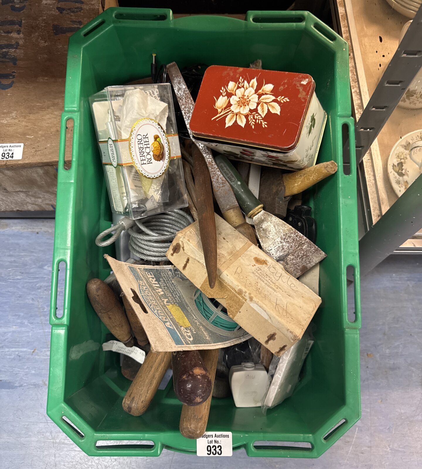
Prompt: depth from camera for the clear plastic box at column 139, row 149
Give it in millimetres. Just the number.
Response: 708

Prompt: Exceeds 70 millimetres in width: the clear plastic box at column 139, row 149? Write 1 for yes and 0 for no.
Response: 1

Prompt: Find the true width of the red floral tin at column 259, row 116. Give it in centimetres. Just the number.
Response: 17.1

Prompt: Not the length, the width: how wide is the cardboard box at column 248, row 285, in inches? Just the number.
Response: 3.6

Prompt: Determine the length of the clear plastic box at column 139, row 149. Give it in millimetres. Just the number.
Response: 190

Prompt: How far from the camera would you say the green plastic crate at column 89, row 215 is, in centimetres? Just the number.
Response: 74.7

